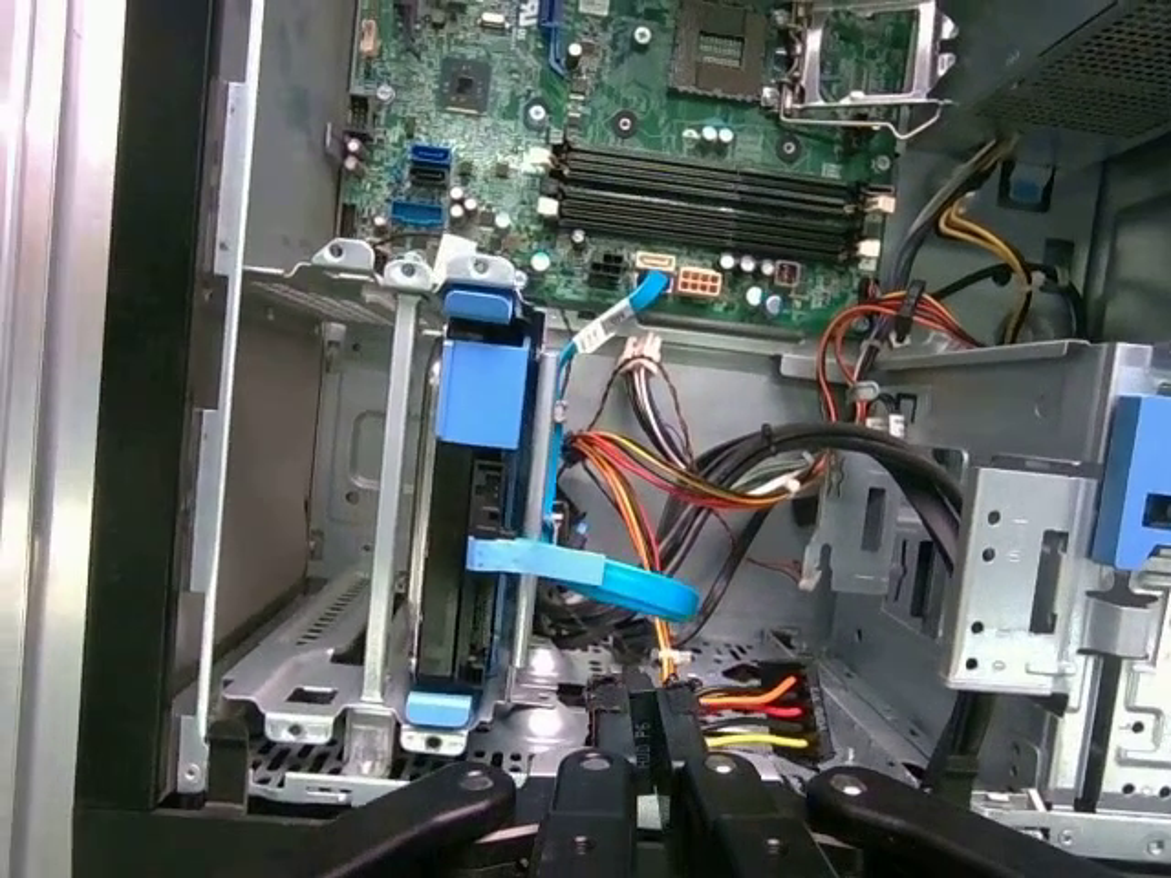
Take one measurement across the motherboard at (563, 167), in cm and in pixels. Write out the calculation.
Physical size: about 24.6 cm
Edges: (343, 167), (891, 167)
Apparent size = 891 - 343 = 548 px
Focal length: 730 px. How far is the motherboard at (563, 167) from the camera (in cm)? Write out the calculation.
Depth = focal length * physical size / apparent size = 730 * 24.6 / 548 = 32.8 cm
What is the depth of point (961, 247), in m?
0.348
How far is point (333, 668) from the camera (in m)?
0.222
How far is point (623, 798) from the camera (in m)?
0.103
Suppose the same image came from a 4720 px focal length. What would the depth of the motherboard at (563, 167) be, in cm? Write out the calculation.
Depth = focal length * physical size / apparent size = 4720 * 24.6 / 548 = 211.9 cm
